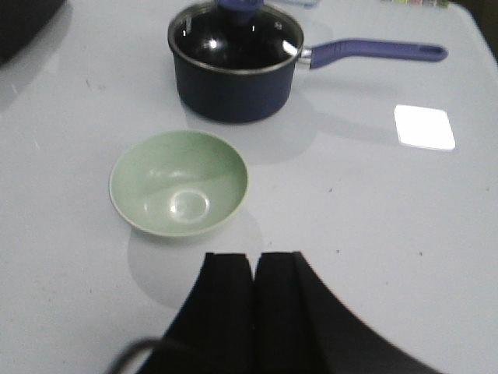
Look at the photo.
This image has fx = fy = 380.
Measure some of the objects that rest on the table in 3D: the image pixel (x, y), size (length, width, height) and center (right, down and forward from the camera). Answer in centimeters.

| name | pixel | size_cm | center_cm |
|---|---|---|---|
| green bowl | [181, 183] | [13.4, 10.0, 4.6] | [-7.2, -0.5, 41.3] |

